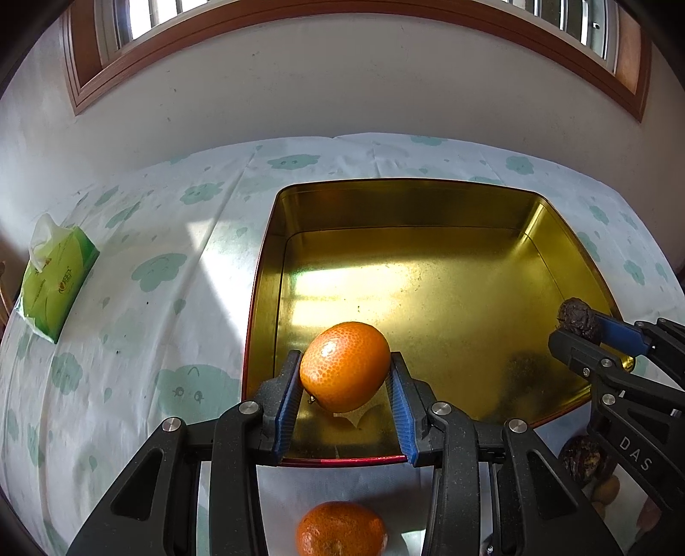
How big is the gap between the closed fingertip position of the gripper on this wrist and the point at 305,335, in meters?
0.043

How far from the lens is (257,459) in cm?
6.4

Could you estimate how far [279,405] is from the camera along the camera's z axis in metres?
0.079

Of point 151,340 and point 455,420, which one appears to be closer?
point 455,420

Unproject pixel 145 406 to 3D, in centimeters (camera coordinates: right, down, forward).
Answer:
(-13.8, 8.1, 13.0)

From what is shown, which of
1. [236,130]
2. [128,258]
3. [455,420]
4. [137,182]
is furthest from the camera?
[236,130]

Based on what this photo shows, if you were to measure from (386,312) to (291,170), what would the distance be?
221 mm

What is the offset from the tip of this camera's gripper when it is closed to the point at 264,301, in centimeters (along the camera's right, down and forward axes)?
(-4.4, -2.8, 1.1)

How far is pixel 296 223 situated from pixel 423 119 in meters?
0.404

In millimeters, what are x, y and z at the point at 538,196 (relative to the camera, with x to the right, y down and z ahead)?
(176, -84, 180)

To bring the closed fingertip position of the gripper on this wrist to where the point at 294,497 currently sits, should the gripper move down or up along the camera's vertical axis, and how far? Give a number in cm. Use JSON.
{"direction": "down", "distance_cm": 7.6}

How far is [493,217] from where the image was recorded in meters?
0.206

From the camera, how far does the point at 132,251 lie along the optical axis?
22.4 centimetres

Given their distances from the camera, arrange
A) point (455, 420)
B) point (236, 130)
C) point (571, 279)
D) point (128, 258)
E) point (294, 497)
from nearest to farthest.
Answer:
point (455, 420), point (294, 497), point (571, 279), point (128, 258), point (236, 130)

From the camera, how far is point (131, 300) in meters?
0.184

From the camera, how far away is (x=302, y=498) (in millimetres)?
106

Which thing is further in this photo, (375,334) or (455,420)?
(375,334)

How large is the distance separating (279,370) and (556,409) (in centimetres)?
18.8

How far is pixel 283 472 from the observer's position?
0.115 m

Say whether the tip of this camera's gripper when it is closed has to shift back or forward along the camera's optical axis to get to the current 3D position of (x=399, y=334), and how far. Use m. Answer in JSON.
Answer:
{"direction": "forward", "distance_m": 0.033}

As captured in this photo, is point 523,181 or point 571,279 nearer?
point 571,279

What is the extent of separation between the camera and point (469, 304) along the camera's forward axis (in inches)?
6.90

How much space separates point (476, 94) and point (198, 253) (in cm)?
54.6

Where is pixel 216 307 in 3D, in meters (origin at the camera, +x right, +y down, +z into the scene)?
(-0.095, 0.013, 0.179)

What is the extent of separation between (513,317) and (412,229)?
0.113 meters

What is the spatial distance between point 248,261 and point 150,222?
17.8 centimetres

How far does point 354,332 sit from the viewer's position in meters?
0.105
